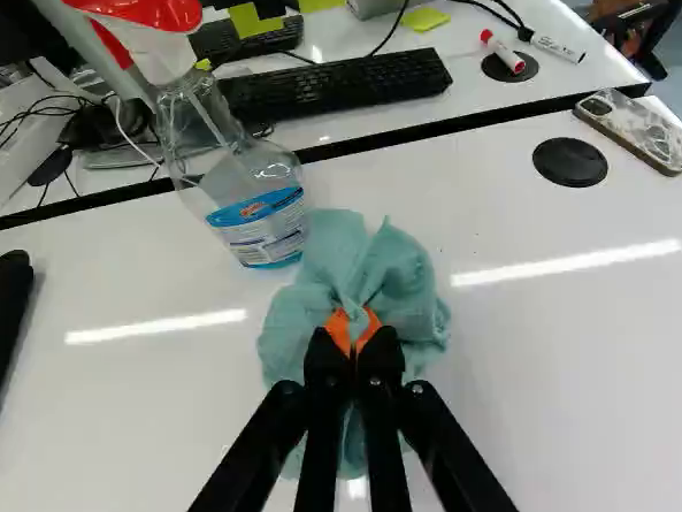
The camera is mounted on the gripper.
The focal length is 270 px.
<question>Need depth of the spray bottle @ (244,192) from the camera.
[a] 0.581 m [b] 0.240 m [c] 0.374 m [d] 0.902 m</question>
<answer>b</answer>
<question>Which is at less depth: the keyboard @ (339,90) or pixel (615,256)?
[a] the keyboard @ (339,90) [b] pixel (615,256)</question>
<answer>b</answer>
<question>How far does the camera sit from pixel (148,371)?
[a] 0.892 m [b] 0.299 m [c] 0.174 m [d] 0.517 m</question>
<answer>b</answer>
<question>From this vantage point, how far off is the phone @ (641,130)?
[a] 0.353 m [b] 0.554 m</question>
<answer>a</answer>
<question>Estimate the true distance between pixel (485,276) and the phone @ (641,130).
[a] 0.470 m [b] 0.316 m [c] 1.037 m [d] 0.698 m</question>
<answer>b</answer>
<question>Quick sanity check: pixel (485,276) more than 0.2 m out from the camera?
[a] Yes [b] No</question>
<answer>a</answer>
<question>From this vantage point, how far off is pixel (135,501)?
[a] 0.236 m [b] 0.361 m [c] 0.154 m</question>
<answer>a</answer>
